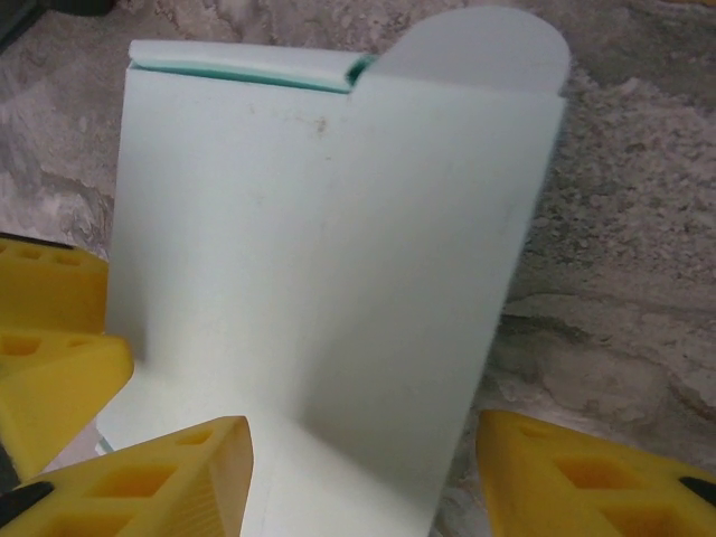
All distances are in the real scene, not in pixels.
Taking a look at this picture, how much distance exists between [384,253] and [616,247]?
53 mm

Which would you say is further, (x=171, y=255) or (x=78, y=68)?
(x=78, y=68)

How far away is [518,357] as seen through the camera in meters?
0.109

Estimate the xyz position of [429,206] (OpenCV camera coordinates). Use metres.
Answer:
(0.012, -0.011, 0.075)

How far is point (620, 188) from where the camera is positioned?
0.306ft

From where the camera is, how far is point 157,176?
133mm

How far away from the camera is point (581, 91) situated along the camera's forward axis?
0.097 metres

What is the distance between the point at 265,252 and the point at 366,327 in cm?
3.6

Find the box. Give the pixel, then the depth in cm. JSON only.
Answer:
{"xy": [324, 246], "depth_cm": 9.0}

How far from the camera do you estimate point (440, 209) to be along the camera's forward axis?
0.074 meters

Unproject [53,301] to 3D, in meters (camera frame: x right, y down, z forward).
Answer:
(-0.117, 0.012, 0.166)

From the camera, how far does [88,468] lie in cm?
6.9

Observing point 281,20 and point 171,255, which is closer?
point 171,255

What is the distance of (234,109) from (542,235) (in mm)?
82

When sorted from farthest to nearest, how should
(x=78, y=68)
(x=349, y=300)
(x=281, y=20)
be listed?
1. (x=78, y=68)
2. (x=281, y=20)
3. (x=349, y=300)

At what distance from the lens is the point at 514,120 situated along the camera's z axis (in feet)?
0.219

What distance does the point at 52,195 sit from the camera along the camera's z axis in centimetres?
31.4
